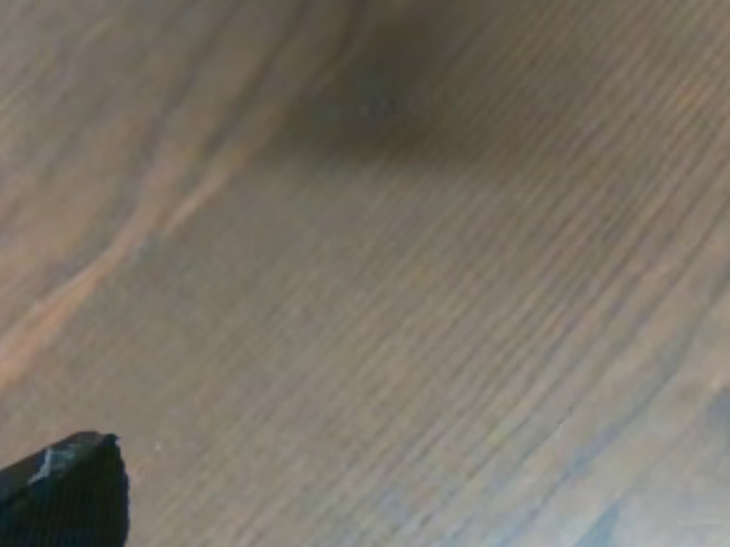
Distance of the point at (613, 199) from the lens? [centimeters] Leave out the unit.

27.9

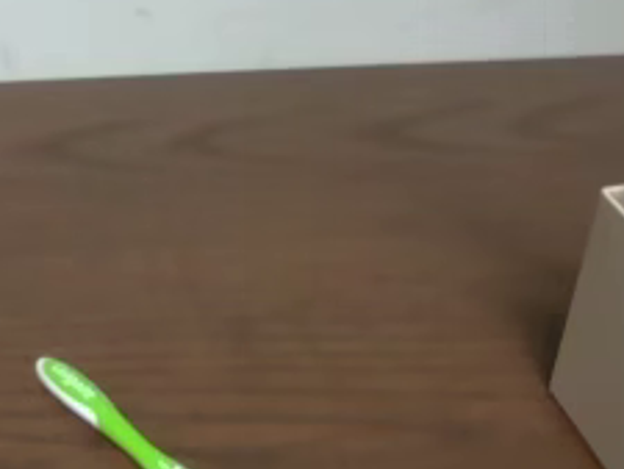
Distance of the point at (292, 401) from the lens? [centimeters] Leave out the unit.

34.9

